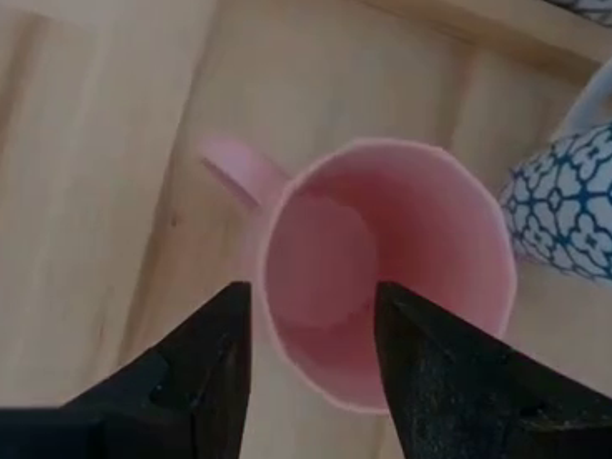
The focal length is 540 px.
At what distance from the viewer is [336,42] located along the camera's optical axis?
0.28 metres

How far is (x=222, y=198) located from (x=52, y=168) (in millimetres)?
79

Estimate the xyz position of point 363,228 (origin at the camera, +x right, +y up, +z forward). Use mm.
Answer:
(28, 1, 270)

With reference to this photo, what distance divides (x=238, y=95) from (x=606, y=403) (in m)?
0.23

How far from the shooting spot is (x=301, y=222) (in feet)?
0.87

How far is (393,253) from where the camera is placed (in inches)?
10.09

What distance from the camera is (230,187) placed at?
25.2cm

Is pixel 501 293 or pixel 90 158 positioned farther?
pixel 90 158

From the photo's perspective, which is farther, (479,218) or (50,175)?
(50,175)

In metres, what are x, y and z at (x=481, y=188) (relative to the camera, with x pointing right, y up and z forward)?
(0.059, 0.014, 0.185)

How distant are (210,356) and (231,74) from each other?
0.695ft

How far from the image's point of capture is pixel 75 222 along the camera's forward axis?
241mm

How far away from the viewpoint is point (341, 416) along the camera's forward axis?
27.5cm

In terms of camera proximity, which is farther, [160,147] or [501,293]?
[160,147]

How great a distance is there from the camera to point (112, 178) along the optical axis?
0.25m

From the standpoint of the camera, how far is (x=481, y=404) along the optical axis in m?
0.07

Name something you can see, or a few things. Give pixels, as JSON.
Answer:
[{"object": "pink mug", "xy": [386, 270]}]

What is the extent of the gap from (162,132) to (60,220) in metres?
0.06
